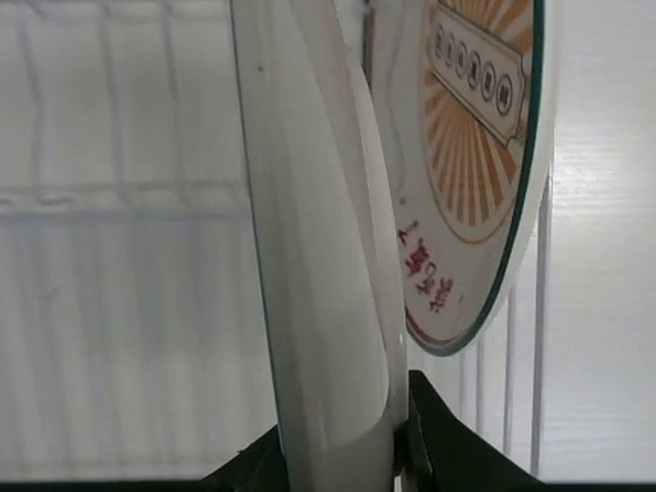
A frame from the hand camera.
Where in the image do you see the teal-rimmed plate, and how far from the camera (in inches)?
[319, 271], 3.1 inches

